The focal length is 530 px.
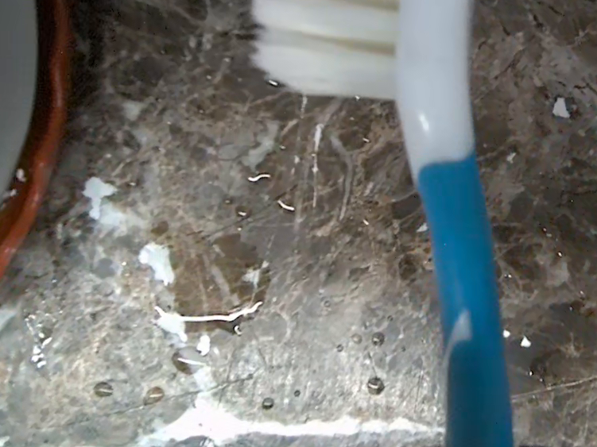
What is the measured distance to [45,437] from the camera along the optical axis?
199mm

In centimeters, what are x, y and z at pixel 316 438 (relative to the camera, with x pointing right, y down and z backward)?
(0.9, 6.6, -19.1)

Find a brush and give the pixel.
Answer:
(463, 253)

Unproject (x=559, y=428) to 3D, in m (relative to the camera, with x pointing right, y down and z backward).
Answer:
(0.093, 0.070, -0.182)

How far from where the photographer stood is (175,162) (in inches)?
7.15

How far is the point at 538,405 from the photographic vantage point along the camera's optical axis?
0.596ft

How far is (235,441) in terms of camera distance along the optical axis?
0.194m

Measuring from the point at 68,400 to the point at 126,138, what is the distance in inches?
2.99

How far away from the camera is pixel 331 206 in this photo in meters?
0.178

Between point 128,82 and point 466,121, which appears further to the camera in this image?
point 128,82

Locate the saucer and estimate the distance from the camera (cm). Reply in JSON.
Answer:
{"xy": [48, 47], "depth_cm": 17.2}

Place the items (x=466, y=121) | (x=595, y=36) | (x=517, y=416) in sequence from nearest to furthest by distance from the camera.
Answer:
(x=466, y=121) → (x=595, y=36) → (x=517, y=416)

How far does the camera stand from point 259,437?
0.193m

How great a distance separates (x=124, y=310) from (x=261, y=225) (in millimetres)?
46

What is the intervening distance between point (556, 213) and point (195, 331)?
4.80 inches

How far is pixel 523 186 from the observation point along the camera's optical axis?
0.170 metres

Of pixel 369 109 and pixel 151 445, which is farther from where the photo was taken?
pixel 151 445

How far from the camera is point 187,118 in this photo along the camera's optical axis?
0.179 meters
